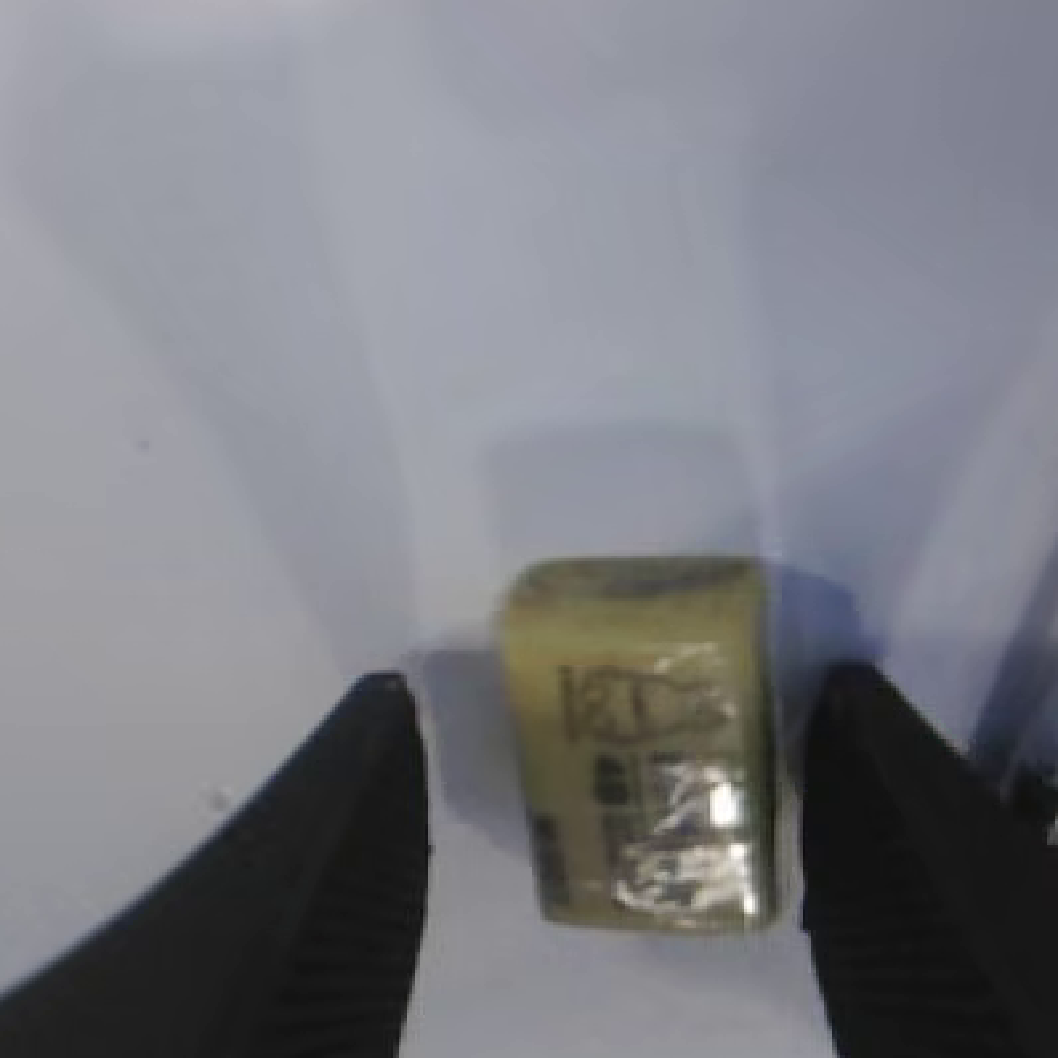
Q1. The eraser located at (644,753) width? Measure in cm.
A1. Around 2 centimetres across.

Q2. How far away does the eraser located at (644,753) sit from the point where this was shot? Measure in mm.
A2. Around 112 millimetres.

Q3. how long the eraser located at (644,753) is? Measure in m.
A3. That's around 0.03 metres.

